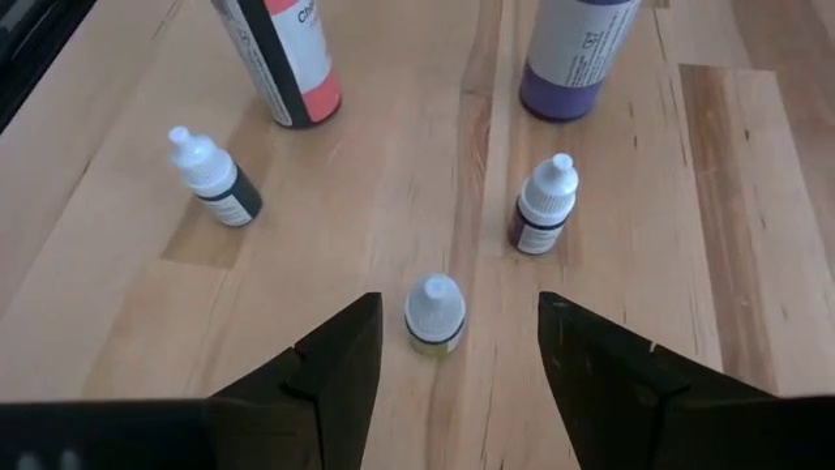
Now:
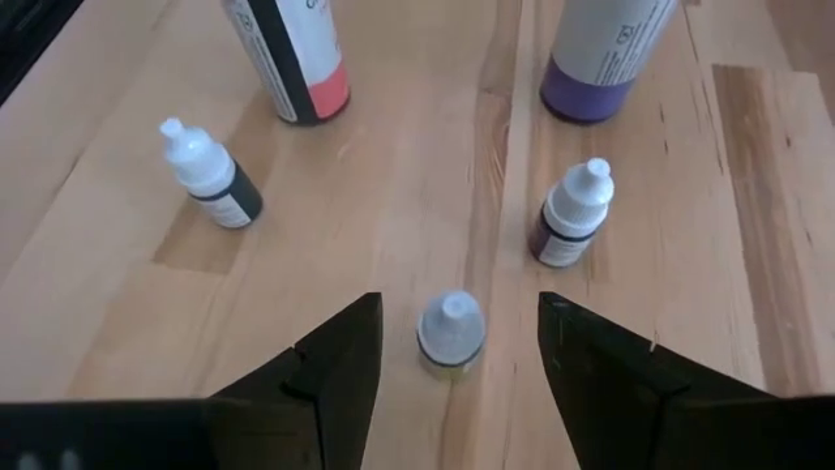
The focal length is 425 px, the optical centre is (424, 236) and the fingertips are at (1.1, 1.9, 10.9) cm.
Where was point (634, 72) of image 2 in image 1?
[602, 74]
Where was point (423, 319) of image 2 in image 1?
[409, 300]
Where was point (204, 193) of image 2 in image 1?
[208, 194]
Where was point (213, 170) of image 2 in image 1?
[217, 173]
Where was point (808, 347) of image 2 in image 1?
[760, 322]
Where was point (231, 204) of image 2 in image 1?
[233, 203]
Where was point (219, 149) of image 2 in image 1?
[223, 154]
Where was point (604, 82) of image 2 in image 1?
[574, 84]
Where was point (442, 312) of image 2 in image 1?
[425, 293]
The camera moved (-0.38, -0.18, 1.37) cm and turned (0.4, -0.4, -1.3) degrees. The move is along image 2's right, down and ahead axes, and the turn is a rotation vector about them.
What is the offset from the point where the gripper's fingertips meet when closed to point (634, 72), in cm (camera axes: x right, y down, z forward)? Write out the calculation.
In image 1: (602, 74)
Lens distortion: small
Without the rotation = (602, 74) rotated by (-0.4, 0.4, 1.3) degrees = (609, 81)
Disparity in x = 609 - 634 = -25 px
Pixels from centre = 609 - 424 = 185 px
Depth = (focal length · move right - pixels from centre · move ahead) / disparity = (425 · (-0.38) - 185 · 1.37) / (-25) = (-161.5 - 253.45) / (-25) = -414.95 / (-25) = 16.6 cm
Right of the camera = (x - centre x) · depth / focal length = (634 - 424) · 16.6 / 425 = 8.2 cm
Down from the camera = (y - centre y) · depth / focal length = (72 - 236) · 16.6 / 425 = -6.4 cm
From the fingertips = (right, down, depth) - fingertips = (8.2, -6.4, 16.6) - (1.1, 1.9, 10.9) = (7.1, -8.3, 5.7) cm
Between the fingers? no
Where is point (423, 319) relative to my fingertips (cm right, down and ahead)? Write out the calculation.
In image 1: (409, 300)
Lens distortion: small
Without the rotation = (409, 300) rotated by (-0.4, 0.4, 1.3) degrees = (410, 303)
Disparity in y = 303 - 319 = -16 px
Pixels from centre = 303 - 236 = 67 px
Depth = (focal length · move down - pixels from centre · move ahead) / disparity = (425 · (-0.18) - 67 · 1.37) / (-16) = (-76.5 - 91.79) / (-16) = -168.29 / (-16) = 10.5 cm
Right of the camera = (x - centre x) · depth / focal length = (423 - 424) · 10.5 / 425 = 0.0 cm
Down from the camera = (y - centre y) · depth / focal length = (319 - 236) · 10.5 / 425 = 2.1 cm
From the fingertips = (right, down, depth) - fingertips = (0.0, 2.1, 10.5) - (1.1, 1.9, 10.9) = (-1.1, 0.2, -0.4) cm
Between the fingers? yes
